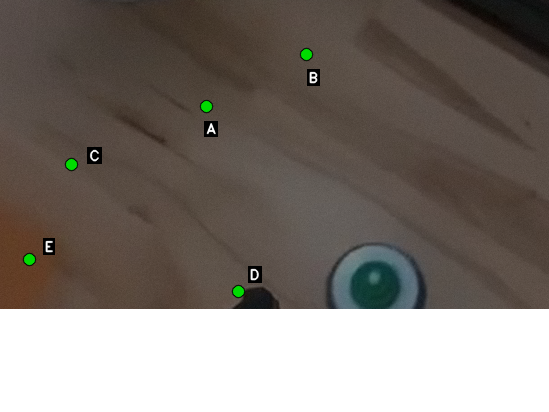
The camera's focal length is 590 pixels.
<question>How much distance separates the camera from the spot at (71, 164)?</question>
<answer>Approximately 315 mm</answer>
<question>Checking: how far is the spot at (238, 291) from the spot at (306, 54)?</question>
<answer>Approximately 127 mm</answer>
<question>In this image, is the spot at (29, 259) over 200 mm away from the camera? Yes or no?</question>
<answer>Yes</answer>
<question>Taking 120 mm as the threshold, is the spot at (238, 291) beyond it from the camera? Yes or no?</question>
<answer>Yes</answer>
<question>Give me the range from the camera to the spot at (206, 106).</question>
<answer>Approximately 313 mm</answer>
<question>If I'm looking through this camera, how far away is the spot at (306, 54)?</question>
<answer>Approximately 313 mm</answer>
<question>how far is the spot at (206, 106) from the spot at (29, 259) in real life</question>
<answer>Approximately 114 mm</answer>
